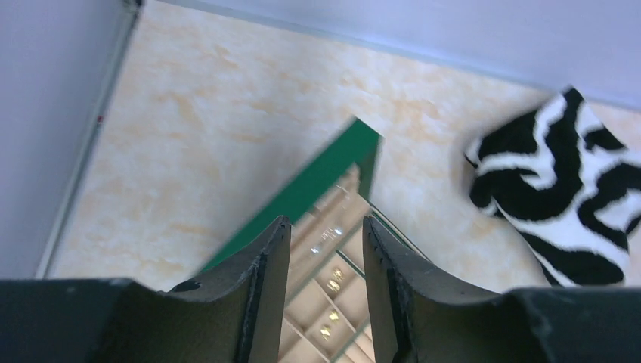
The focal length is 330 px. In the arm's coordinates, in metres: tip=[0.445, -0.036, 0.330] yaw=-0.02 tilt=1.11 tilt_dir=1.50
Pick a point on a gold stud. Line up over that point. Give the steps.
Gold stud: pixel (332, 283)
Where the gripper would land: (302, 247)
Gap right in the image ≈ 0.038 m
Gap up in the image ≈ -0.045 m
Image right, in the arm's axes = (cos(yaw), sin(yaw)) = (cos(-0.02), sin(-0.02)) = (1.000, -0.020)
Image up, in the arm's axes = (-sin(yaw), cos(yaw)) = (0.020, 1.000)
Move = gap right × image right + gap up × image up = 0.038 × (1.000, -0.020) + (-0.045) × (0.020, 1.000) = (0.037, -0.046) m
Goal = tip + move = (0.445, -0.036) + (0.037, -0.046) = (0.482, -0.082) m
Distance to move = √(0.037² + (-0.046)²) = 0.059 m
Lined up before moving (within 0.02 m)? 0.059 ≥ 0.02, so no
